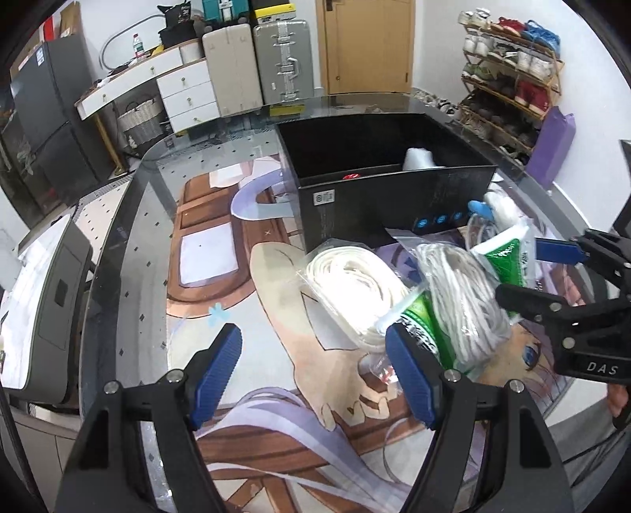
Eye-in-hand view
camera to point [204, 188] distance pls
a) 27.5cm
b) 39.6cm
a) 27.5cm
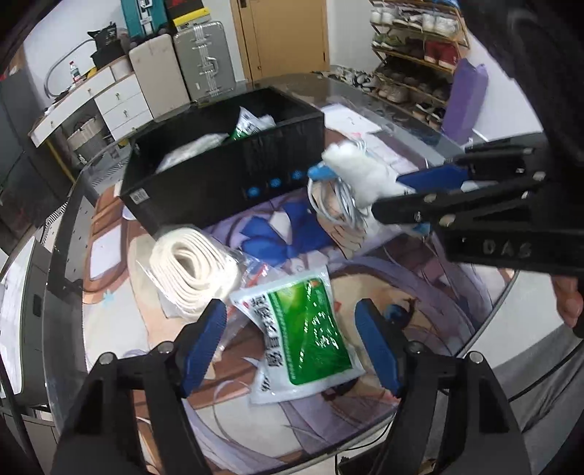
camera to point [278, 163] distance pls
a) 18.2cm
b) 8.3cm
a) 18.2cm
